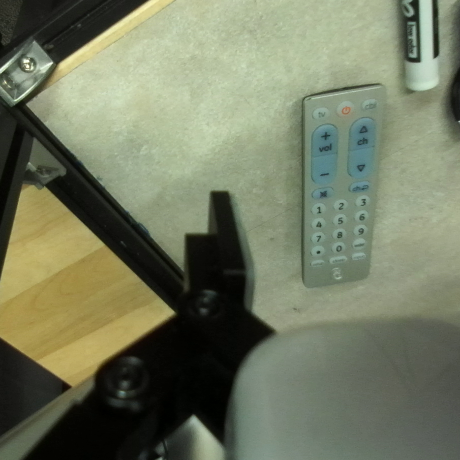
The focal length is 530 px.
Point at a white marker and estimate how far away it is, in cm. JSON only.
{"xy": [424, 44], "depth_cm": 28.8}
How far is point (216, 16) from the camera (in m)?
0.29
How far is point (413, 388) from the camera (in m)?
0.07
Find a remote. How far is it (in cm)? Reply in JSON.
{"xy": [342, 112], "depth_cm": 30.8}
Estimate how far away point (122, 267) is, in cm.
39.2
